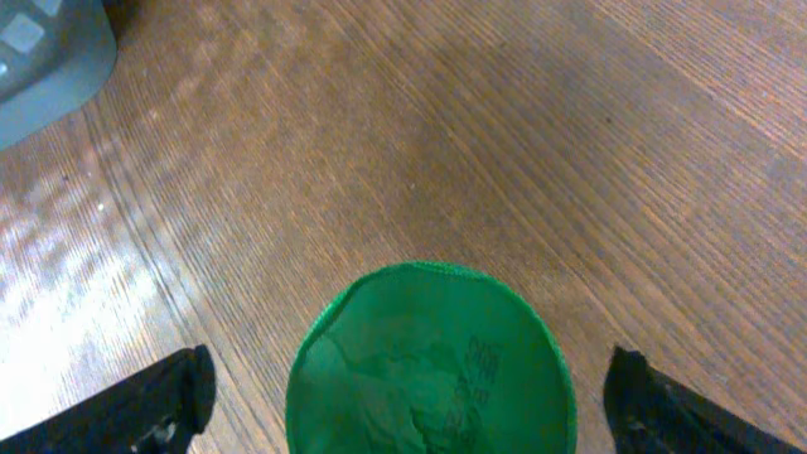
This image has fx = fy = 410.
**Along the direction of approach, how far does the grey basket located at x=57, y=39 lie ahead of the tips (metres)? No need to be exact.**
0.18m

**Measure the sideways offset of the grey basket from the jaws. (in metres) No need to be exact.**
left 0.19m

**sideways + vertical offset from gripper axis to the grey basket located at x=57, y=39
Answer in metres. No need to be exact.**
left 0.19m, then up 0.07m

